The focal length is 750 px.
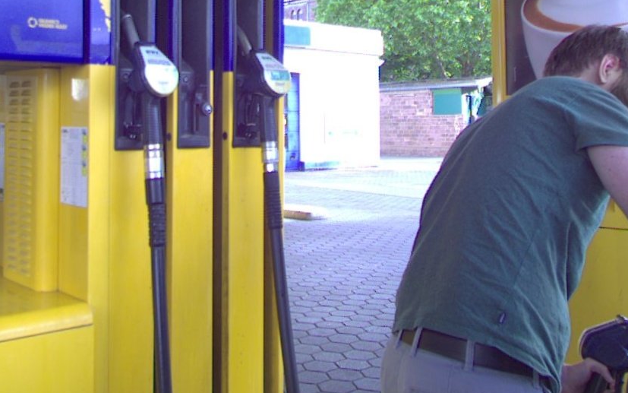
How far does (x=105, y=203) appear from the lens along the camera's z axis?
1330 centimetres

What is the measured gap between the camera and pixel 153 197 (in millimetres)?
14694

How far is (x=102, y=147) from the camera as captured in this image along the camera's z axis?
2142cm

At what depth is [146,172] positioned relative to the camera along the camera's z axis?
787 inches

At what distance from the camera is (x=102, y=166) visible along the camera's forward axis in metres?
21.0

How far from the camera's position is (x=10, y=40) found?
4.09ft

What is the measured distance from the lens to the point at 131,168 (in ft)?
67.2

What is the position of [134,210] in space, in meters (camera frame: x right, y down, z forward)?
(-2.91, 0.22, 12.15)

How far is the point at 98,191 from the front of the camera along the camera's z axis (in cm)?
1576

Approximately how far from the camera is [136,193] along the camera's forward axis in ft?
50.9
